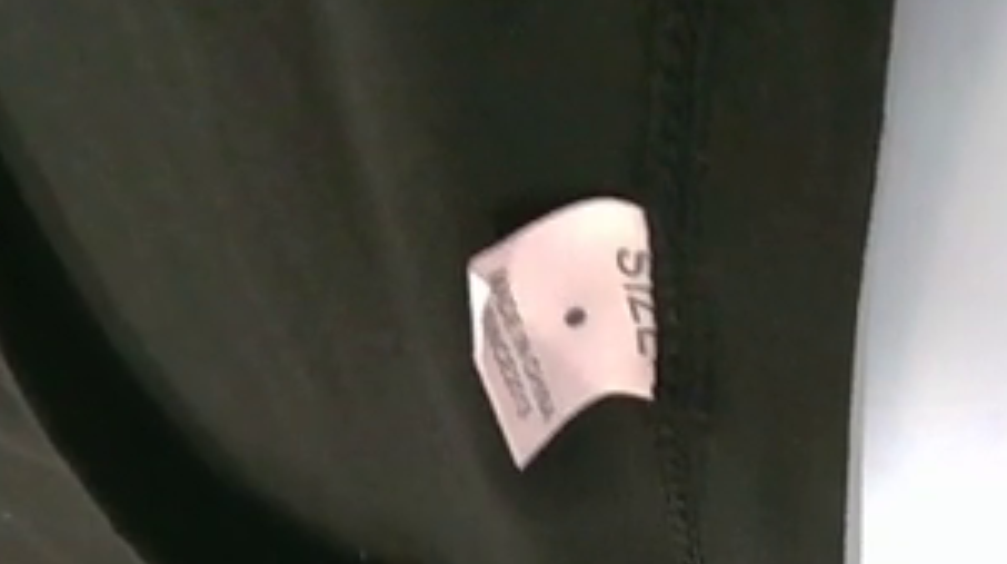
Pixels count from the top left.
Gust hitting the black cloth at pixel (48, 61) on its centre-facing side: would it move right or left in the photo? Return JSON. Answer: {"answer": "left"}
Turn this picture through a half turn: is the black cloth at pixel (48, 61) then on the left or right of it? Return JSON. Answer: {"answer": "right"}
